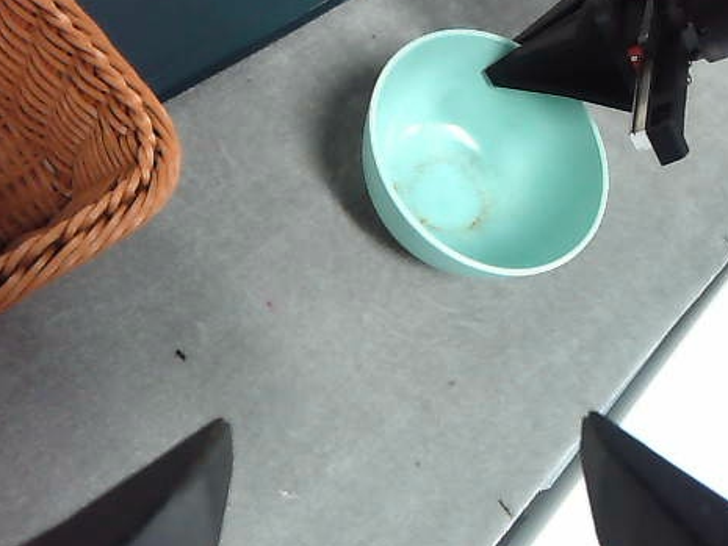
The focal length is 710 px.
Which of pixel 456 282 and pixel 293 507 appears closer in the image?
pixel 293 507

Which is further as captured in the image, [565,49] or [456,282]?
[456,282]

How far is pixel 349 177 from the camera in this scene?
352mm

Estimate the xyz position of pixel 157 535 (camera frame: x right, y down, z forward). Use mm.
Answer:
(-27, 34, 94)

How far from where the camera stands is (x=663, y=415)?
1.189 ft

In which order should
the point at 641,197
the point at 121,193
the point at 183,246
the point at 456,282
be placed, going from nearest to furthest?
the point at 121,193 → the point at 183,246 → the point at 456,282 → the point at 641,197

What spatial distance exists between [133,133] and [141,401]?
10.6cm

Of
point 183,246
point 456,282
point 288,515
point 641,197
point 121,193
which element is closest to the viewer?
point 121,193

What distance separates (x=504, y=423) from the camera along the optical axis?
33.6 cm

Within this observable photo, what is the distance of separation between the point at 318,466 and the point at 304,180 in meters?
0.133

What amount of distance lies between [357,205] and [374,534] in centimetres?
15.1

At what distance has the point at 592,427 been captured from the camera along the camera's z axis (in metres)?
0.113

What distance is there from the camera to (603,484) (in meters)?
0.106

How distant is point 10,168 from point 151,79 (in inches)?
2.89

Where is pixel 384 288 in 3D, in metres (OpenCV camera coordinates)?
(0.010, 0.007, 0.339)

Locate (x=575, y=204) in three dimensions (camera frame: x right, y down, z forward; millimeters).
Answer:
(100, -33, 330)

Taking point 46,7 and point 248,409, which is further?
point 248,409

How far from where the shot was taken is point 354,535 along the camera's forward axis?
0.985 feet

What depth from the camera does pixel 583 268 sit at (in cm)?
37.8

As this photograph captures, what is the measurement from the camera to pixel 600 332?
36.8 centimetres

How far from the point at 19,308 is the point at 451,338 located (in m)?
0.185

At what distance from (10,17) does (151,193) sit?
0.298 feet

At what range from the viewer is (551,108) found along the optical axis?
1.127ft
